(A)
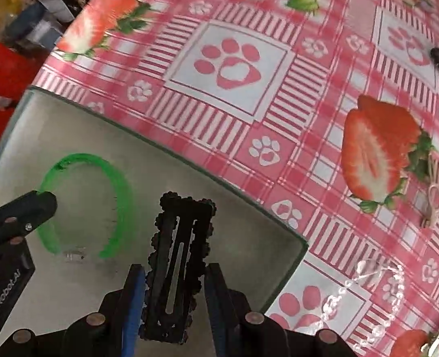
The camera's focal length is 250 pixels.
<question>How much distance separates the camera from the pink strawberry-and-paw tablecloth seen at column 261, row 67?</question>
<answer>16.1 centimetres</answer>
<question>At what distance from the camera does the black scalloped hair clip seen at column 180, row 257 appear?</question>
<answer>11.3 centimetres</answer>
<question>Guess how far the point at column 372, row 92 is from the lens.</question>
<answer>15.0 centimetres</answer>
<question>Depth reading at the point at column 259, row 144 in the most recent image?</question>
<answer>15.3 centimetres</answer>
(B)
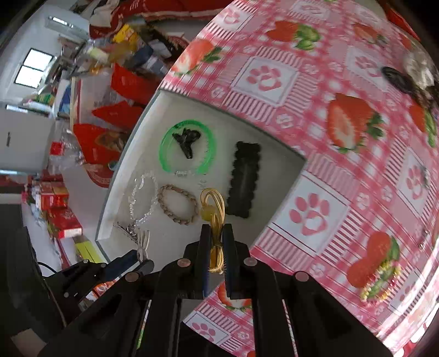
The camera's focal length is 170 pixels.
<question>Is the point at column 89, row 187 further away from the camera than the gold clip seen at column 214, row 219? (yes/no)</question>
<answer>Yes</answer>
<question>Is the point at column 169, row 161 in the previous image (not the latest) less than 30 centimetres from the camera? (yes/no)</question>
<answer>Yes</answer>
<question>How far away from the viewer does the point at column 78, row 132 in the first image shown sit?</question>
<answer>15.9 centimetres</answer>
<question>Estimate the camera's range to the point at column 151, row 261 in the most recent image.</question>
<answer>16.9 centimetres</answer>
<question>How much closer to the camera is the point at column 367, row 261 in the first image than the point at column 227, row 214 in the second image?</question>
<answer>5.3 centimetres</answer>
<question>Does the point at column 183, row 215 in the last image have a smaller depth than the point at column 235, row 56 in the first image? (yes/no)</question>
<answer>No</answer>
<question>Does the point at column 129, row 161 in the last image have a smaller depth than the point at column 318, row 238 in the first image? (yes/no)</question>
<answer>No</answer>
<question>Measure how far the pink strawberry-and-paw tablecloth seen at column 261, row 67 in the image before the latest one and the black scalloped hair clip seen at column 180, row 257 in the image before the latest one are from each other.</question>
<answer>13.4 centimetres</answer>
